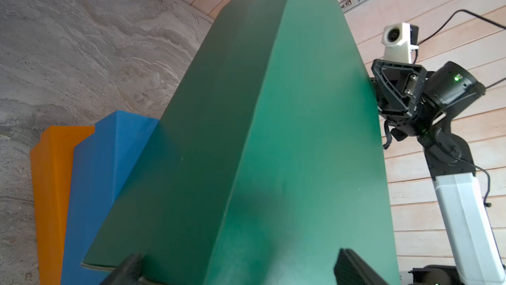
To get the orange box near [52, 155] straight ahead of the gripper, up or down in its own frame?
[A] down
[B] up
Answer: [A] down
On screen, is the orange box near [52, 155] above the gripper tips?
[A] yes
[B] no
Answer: [A] yes
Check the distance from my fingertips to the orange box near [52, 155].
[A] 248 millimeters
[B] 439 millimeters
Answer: [A] 248 millimeters
